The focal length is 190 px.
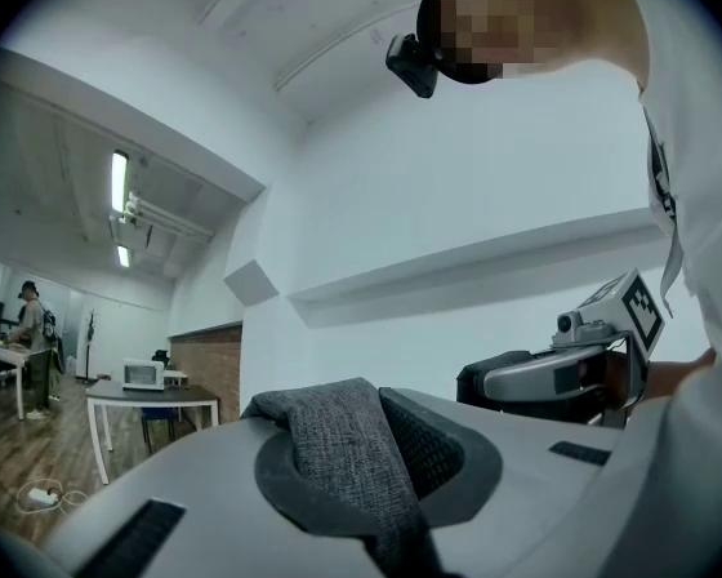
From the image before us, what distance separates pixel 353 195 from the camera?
0.893 m

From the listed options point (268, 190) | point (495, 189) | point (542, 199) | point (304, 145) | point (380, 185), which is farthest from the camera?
point (304, 145)

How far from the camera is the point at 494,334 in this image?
0.547 m

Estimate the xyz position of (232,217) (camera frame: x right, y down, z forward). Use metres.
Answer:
(-1.674, -0.941, 2.247)

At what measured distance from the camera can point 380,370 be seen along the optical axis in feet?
2.452

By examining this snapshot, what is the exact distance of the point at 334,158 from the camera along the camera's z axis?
1.109 metres

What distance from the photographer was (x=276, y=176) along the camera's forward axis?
117.7 centimetres

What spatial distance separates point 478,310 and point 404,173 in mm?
632

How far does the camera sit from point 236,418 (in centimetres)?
136.2

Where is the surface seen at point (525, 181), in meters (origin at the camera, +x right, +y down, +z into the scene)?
(0.542, -0.368, 0.485)

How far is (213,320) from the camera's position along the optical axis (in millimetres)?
1684

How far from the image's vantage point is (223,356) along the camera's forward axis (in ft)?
5.621

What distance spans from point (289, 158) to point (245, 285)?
1.026 m

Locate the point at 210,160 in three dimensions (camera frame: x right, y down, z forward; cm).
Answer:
(-85.4, -73.1, 85.0)

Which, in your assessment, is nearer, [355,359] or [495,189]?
[495,189]

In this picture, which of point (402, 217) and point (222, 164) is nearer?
point (402, 217)

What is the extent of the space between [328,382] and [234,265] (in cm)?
83.3

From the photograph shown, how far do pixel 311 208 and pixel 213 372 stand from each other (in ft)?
6.936

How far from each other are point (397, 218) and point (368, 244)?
0.151 meters

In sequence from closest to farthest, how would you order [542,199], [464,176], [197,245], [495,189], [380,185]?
[542,199] → [495,189] → [464,176] → [380,185] → [197,245]

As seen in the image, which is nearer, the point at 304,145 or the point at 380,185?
the point at 380,185

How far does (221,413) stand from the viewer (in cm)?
155.1

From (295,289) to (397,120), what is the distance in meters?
1.093
